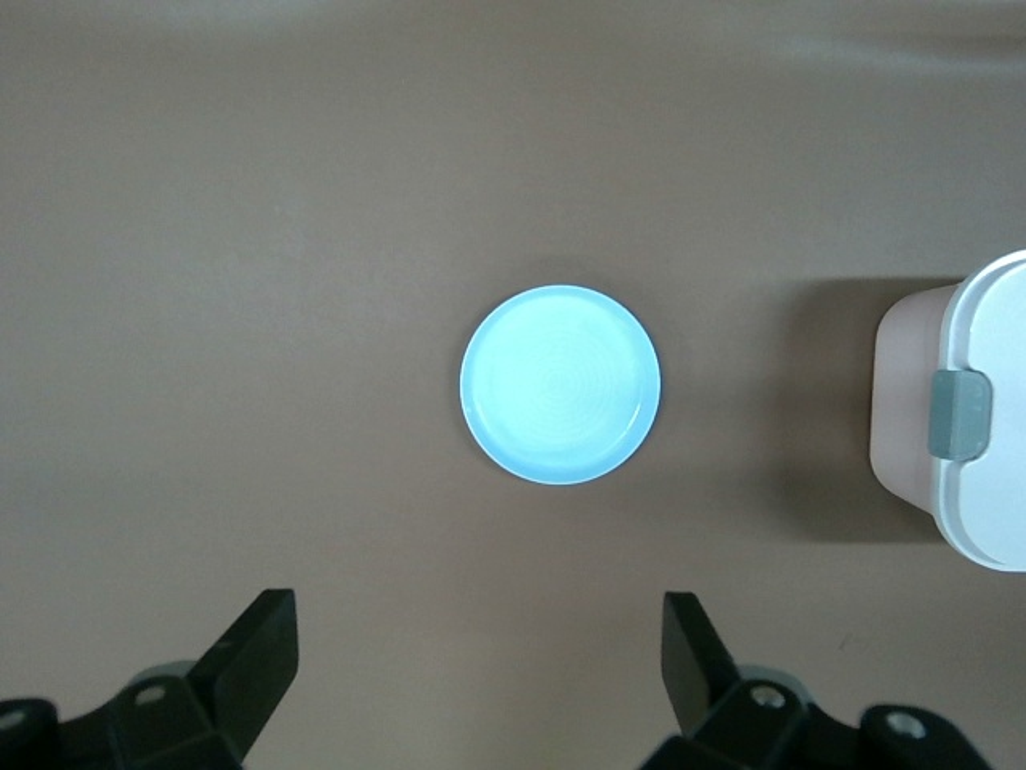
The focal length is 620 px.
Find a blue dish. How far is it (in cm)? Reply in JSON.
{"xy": [560, 387], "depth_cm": 59.1}
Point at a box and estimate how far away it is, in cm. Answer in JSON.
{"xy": [962, 416], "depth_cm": 44.3}
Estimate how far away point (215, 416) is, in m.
0.598
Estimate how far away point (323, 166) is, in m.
0.577
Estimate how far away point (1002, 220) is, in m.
0.584
